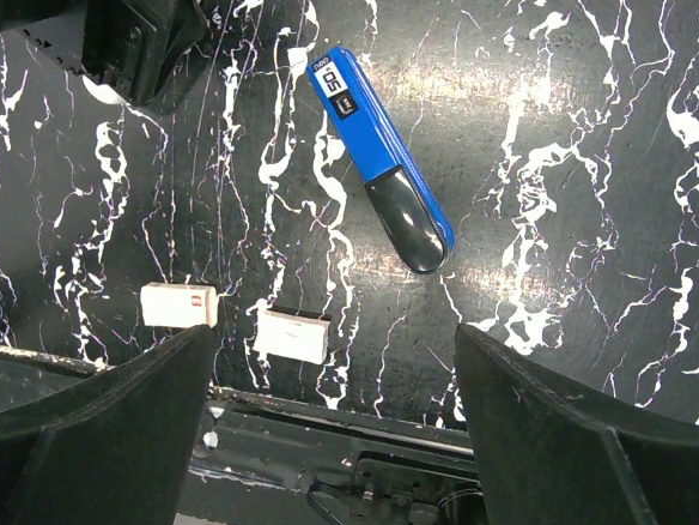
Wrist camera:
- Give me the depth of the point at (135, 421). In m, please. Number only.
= 0.090
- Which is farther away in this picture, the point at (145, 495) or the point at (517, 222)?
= point at (517, 222)
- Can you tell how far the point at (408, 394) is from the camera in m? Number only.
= 0.359
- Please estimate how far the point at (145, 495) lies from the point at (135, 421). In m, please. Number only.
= 0.018
